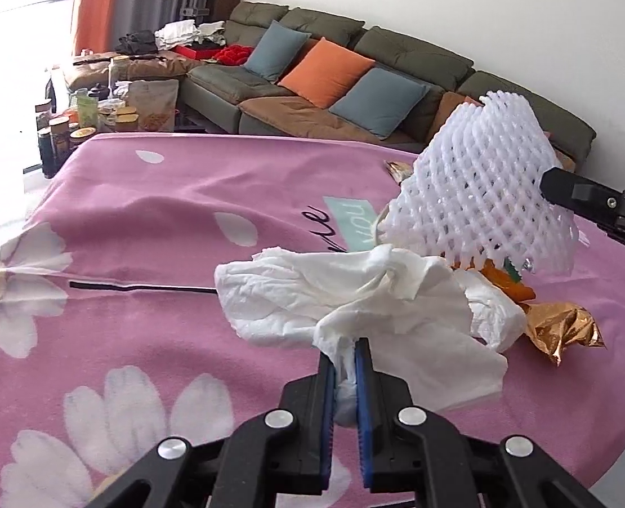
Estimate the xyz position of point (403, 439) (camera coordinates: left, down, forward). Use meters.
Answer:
(-0.021, 0.043, 0.070)

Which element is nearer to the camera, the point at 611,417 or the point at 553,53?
the point at 611,417

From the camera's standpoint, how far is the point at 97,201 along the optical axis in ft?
0.78

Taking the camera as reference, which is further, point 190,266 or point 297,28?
point 297,28

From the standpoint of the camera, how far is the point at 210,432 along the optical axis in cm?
14.9

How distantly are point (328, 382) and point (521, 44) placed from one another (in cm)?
194.0

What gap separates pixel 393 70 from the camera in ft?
5.35

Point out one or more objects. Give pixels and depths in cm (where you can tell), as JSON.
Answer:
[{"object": "gold foil wrapper", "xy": [562, 327], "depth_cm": 22.0}, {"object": "crumpled white tissue", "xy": [365, 304], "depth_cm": 12.2}, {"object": "net", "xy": [483, 197]}]

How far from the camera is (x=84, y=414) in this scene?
0.13 meters

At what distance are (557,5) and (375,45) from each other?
107.5 cm

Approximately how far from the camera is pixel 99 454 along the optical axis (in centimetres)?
12.2

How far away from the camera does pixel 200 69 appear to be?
1.95 metres

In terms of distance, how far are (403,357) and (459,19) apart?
6.727 feet

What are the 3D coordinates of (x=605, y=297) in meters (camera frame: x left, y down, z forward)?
(-0.381, 0.055, 0.332)

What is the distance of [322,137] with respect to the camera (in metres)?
1.38

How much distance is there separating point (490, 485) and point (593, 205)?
14.3 cm

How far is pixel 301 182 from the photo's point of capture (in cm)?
35.3

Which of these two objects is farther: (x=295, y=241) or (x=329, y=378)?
(x=295, y=241)
